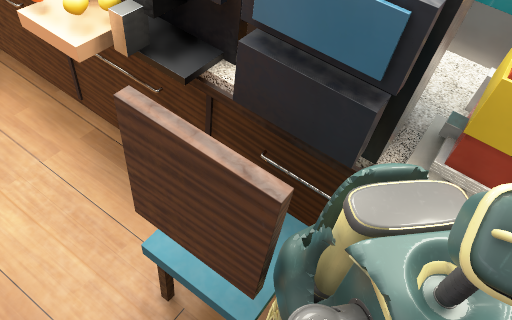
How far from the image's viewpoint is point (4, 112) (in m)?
2.558

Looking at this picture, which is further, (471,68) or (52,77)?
(52,77)

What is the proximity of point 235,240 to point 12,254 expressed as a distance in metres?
1.493

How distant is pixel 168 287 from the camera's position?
71.09 inches

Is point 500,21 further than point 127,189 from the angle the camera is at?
Yes

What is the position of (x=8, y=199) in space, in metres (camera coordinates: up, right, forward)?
(-0.210, -1.317, 2.162)

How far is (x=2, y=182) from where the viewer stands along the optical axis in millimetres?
2225

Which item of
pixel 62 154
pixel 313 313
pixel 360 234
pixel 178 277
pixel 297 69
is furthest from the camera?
pixel 62 154

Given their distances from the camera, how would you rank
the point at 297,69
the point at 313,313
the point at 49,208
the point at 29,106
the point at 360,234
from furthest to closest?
the point at 29,106 → the point at 49,208 → the point at 297,69 → the point at 360,234 → the point at 313,313

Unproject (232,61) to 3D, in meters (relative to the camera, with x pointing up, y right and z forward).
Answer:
(0.393, -0.094, 1.621)

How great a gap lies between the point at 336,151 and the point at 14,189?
6.014 ft

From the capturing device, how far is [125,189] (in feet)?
7.519

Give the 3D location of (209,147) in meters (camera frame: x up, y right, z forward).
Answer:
(0.027, -0.101, 0.885)

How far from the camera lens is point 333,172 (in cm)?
165.4

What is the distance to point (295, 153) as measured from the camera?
172.3 centimetres

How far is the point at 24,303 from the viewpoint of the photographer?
183.0cm

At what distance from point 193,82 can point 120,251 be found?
971mm

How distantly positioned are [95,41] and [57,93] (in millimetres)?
1394

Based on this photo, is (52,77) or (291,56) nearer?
(291,56)

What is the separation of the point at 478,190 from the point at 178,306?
1.368m

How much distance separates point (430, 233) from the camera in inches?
29.43

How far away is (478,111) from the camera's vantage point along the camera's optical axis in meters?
1.126

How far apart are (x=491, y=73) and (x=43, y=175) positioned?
7.377 feet
